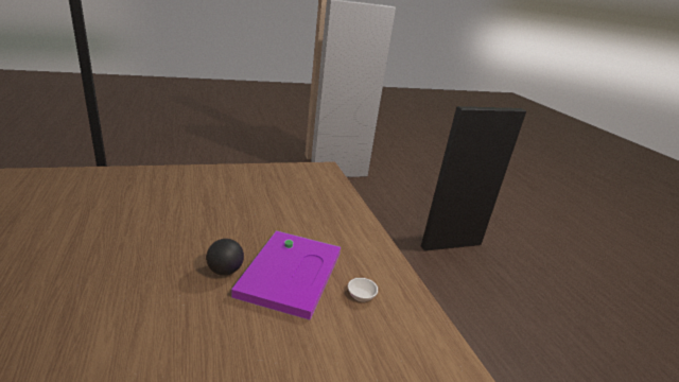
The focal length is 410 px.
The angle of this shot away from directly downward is 63 deg.
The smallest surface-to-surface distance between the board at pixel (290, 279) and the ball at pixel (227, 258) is 0.5 inches.
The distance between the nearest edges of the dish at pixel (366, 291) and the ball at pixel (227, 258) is 7.7 inches.
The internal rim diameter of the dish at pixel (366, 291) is 2.0 inches.
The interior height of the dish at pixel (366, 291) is 0.6 inches.
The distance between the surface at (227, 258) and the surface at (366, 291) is 10.1 inches.
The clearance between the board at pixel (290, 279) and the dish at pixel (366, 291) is 1.6 inches.
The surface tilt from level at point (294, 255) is 0 deg.
